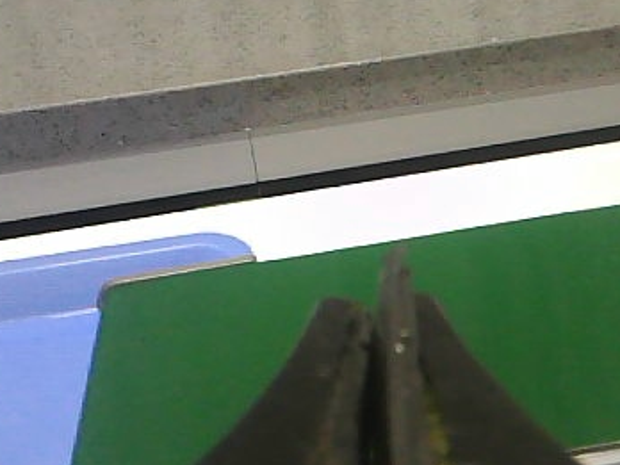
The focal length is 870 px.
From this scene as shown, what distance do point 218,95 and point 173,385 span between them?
0.821 ft

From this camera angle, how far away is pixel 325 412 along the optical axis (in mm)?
87

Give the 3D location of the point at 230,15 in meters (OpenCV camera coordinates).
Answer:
(-0.064, -0.174, 0.694)

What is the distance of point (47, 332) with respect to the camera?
0.537 meters

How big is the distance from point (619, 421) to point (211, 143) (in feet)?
1.177

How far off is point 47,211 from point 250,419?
0.575 metres

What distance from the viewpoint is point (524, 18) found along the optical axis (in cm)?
61.0

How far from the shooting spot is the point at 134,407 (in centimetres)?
38.6

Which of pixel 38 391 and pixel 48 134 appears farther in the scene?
pixel 48 134

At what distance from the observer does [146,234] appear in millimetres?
615

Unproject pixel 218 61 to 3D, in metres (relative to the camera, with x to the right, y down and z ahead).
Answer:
(-0.065, -0.121, 0.615)

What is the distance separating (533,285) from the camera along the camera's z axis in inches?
16.12

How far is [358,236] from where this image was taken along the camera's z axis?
1.898 ft

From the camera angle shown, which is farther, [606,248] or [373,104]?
[373,104]

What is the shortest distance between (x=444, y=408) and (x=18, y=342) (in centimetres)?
48.5

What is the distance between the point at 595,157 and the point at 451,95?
0.117 metres

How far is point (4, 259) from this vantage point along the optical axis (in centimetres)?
61.0

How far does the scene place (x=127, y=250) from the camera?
548 mm

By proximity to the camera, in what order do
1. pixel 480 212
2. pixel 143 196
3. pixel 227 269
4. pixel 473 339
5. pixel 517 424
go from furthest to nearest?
pixel 143 196 > pixel 480 212 > pixel 227 269 > pixel 473 339 > pixel 517 424

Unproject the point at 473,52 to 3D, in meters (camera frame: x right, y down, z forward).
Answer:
(0.111, -0.122, 0.582)

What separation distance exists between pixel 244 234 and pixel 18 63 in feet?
0.718

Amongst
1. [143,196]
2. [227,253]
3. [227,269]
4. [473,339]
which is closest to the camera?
[473,339]

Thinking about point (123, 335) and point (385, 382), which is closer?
point (385, 382)
